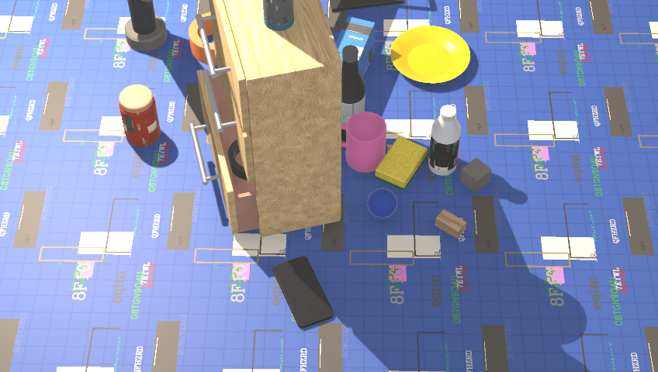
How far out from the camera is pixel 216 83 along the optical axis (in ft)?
7.64

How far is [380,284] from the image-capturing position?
2161 mm

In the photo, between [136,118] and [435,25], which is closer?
[136,118]

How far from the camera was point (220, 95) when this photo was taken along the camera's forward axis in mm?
2359

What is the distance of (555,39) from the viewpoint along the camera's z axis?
2.54 m

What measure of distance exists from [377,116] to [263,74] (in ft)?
1.48

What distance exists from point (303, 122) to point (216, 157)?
303mm

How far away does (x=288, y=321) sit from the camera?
211.3 centimetres

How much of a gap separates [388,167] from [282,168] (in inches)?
11.43

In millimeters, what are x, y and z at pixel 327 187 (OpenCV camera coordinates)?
(-4, 4, 2157)

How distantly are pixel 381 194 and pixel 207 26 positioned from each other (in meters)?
0.60

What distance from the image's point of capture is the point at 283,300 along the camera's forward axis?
2140mm

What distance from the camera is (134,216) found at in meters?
2.26

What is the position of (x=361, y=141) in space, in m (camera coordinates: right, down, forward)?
(0.063, -0.085, 2.248)

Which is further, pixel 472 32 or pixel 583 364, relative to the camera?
pixel 472 32

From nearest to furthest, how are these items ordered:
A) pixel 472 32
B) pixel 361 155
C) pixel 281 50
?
pixel 281 50 → pixel 361 155 → pixel 472 32

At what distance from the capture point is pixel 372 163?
2.30 m
